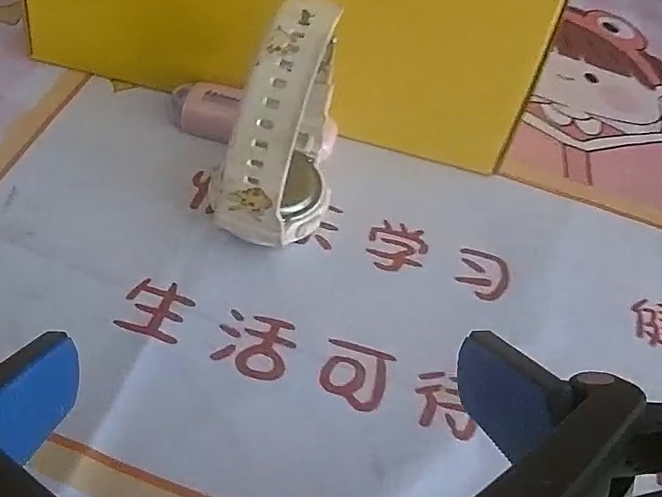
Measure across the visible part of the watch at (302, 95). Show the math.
Actual size ≈ 9.1 cm
Endpoints: (250, 243), (335, 5)
Size in pixels = √((335 − 250)² + (243 − 5)²) = 253 px
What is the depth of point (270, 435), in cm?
20.9
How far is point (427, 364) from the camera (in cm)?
23.4
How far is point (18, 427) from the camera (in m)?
0.102
